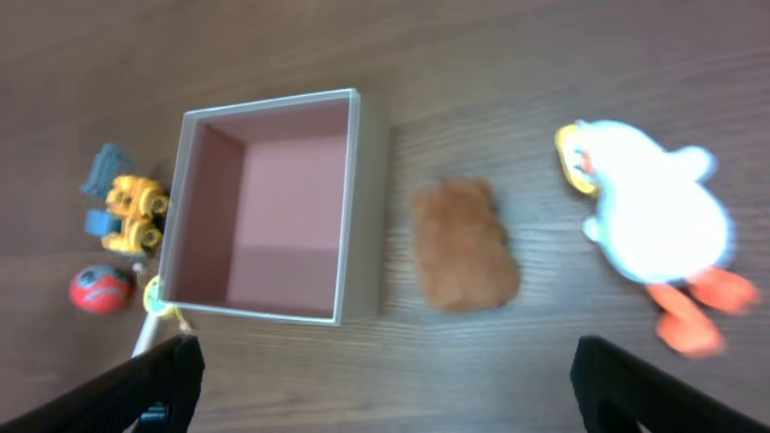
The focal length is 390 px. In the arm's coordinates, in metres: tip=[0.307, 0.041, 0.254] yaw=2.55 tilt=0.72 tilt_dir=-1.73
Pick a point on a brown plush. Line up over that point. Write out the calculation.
Brown plush: at (466, 265)
Going straight down, the gripper lands at: (488, 316)
Error right in the picture ≈ -0.007 m
Error up in the picture ≈ 0.039 m
Picture right, in the arm's axes = (cos(yaw), sin(yaw)) = (cos(2.55), sin(2.55)) = (-0.830, 0.558)
Picture up, in the arm's axes = (-sin(yaw), cos(yaw)) = (-0.558, -0.830)
Move = error right × picture right + error up × picture up = -0.007 × (-0.830, 0.558) + 0.039 × (-0.558, -0.830) = (-0.016, -0.036) m
New position = tip + move = (0.307, 0.041) + (-0.016, -0.036) = (0.291, 0.005) m
Length of the move = √((-0.016)² + (-0.036)²) = 0.039 m
Lined up to begin with (within 0.02 m)? 0.039 ≥ 0.02, so no
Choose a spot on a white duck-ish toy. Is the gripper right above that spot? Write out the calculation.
White duck-ish toy: at (662, 229)
Going straight down, the gripper lands at: (488, 316)
Error right in the picture ≈ 0.119 m
Error up in the picture ≈ 0.060 m
Picture right, in the arm's axes = (cos(yaw), sin(yaw)) = (cos(2.55), sin(2.55)) = (-0.830, 0.558)
Picture up, in the arm's axes = (-sin(yaw), cos(yaw)) = (-0.558, -0.830)
Move = error right × picture right + error up × picture up = 0.119 × (-0.830, 0.558) + 0.060 × (-0.558, -0.830) = (-0.132, 0.017) m
New position = tip + move = (0.307, 0.041) + (-0.132, 0.017) = (0.175, 0.058) m
Length of the move = √((-0.132)² + 0.017²) = 0.133 m
Lined up (within 0.02 m)? 0.133 ≥ 0.02, so no
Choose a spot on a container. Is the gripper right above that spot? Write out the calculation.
Container: at (271, 254)
Going straight down, the gripper lands at: (488, 316)
Error right in the picture ≈ -0.228 m
Error up in the picture ≈ 0.062 m
Picture right, in the arm's axes = (cos(yaw), sin(yaw)) = (cos(2.55), sin(2.55)) = (-0.830, 0.558)
Picture up, in the arm's axes = (-sin(yaw), cos(yaw)) = (-0.558, -0.830)
Move = error right × picture right + error up × picture up = -0.228 × (-0.830, 0.558) + 0.062 × (-0.558, -0.830) = (0.155, -0.179) m
New position = tip + move = (0.307, 0.041) + (0.155, -0.179) = (0.462, -0.138) m
Length of the move = √(0.155² + (-0.179)²) = 0.237 m
Lined up (within 0.02 m)? 0.237 ≥ 0.02, so no
